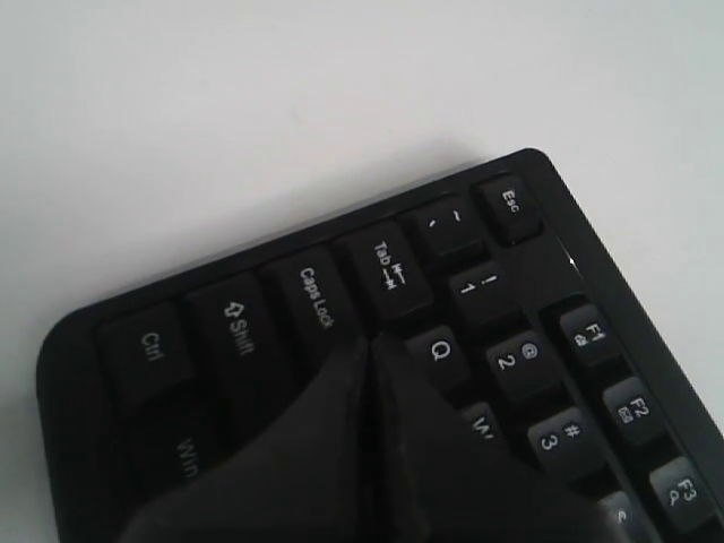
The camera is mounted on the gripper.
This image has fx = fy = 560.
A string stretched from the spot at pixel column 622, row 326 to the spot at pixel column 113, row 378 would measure 12.0 centimeters.
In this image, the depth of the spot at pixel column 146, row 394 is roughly 11.9 centimeters.
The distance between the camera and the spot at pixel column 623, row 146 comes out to 18.6 centimeters.
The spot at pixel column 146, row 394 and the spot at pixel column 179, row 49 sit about 10.7 centimeters from each other.
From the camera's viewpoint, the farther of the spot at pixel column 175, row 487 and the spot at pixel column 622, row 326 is the spot at pixel column 622, row 326.
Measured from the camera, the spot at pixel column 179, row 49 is 17.3 centimeters away.
